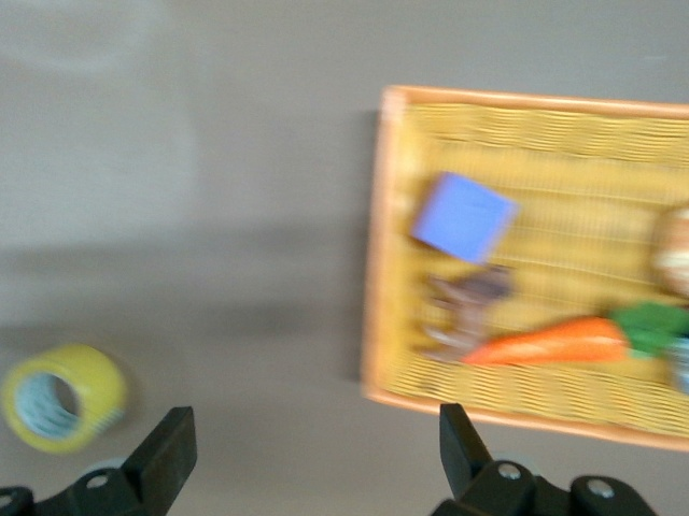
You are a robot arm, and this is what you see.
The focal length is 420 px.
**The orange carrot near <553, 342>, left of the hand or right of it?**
Right.

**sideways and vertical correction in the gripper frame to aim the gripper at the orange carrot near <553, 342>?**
Right: 212 mm / down: 47 mm.

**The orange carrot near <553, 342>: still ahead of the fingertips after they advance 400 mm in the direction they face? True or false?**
false

